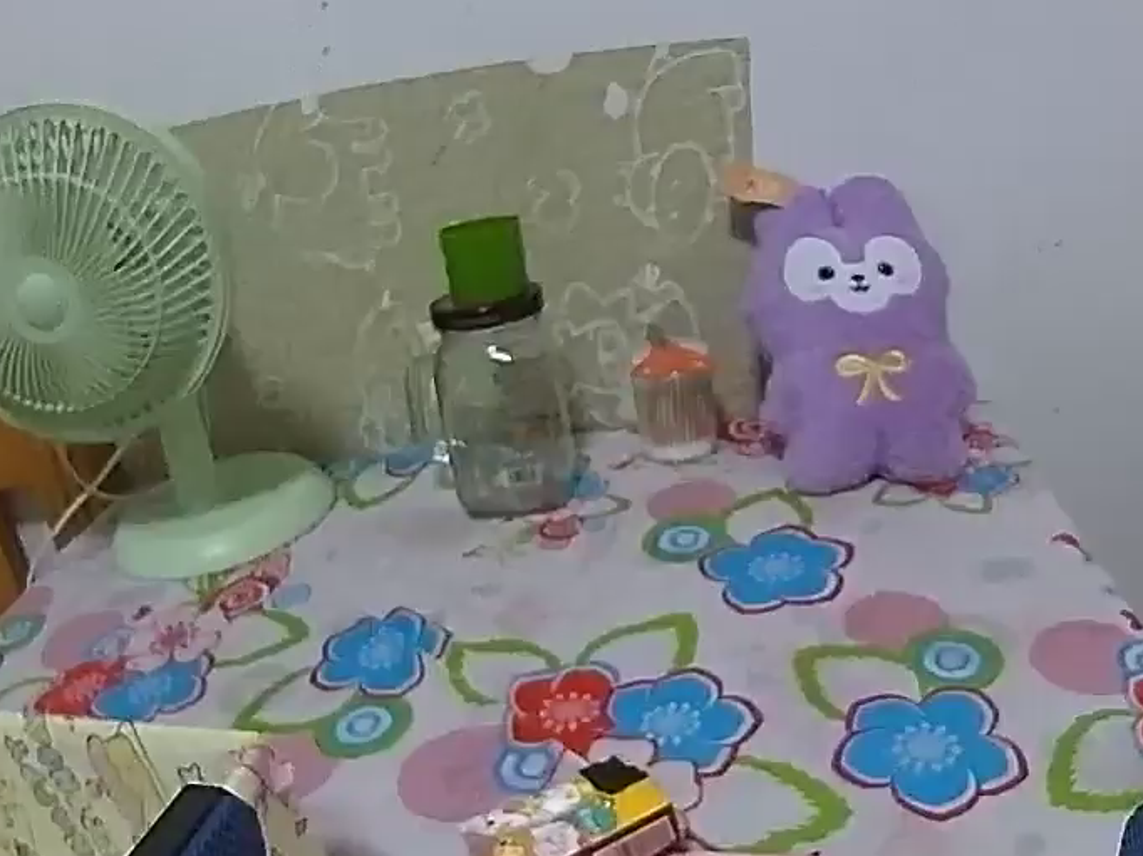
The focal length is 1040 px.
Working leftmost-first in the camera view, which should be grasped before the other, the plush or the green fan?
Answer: the green fan
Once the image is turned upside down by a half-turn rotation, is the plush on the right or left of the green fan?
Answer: left
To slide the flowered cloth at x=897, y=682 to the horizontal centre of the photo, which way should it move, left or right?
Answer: left
